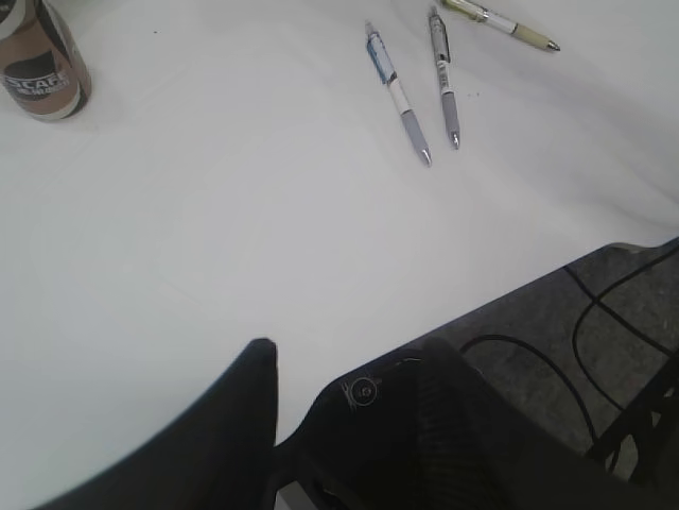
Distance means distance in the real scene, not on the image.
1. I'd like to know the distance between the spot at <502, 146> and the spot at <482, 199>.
60 millimeters
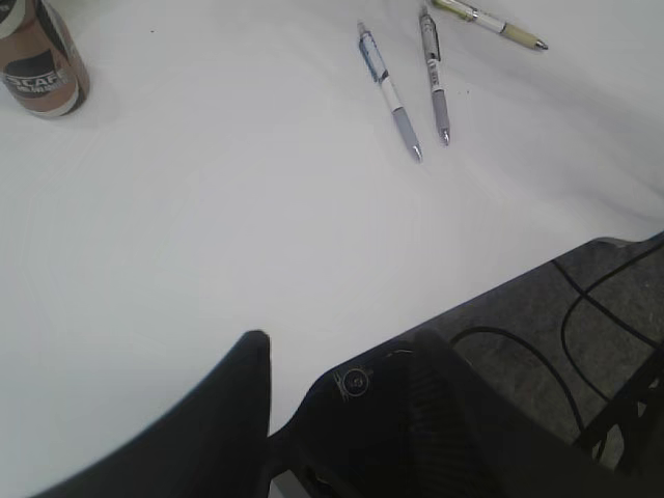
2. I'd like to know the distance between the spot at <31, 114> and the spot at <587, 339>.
1310 millimeters
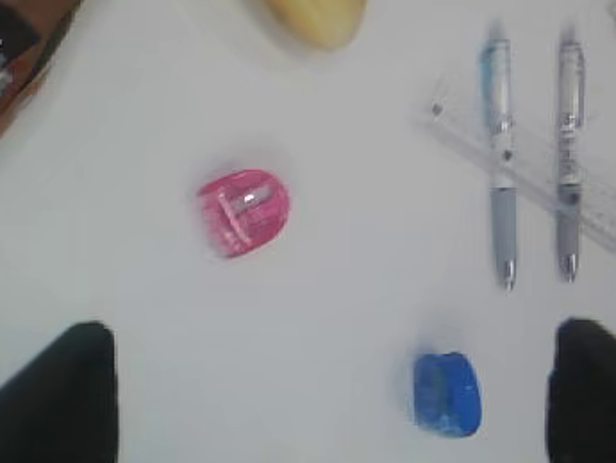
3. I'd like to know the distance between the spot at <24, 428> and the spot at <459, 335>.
396 millimeters
